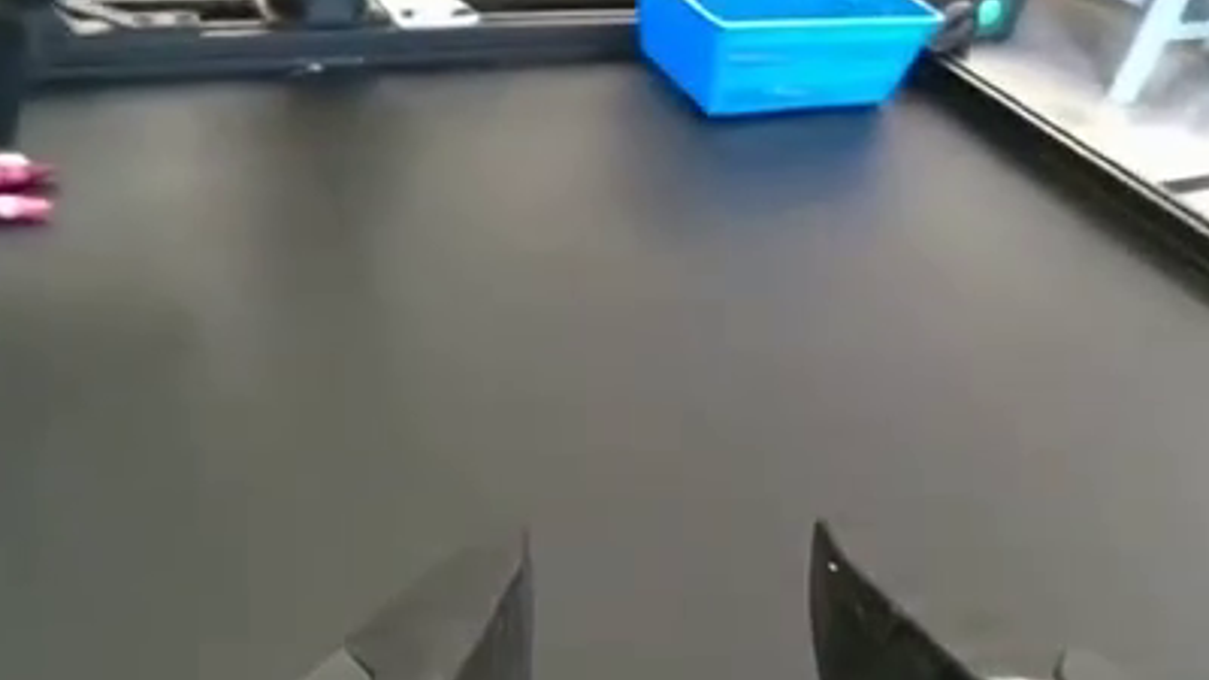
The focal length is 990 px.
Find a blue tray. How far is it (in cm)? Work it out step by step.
Position in the image: (784, 31)
Opposite edges: (642, 36), (938, 27)
Size in pixels = √((938 - 642)² + (36 - 27)²) = 296 px
Actual size ≈ 16.6 cm
Distance = focal length × actual size / size in pixels = 990 × 16.6 / 296 = 55.5 cm
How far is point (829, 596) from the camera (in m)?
0.10
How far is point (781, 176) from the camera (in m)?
0.50
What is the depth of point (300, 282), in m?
0.38
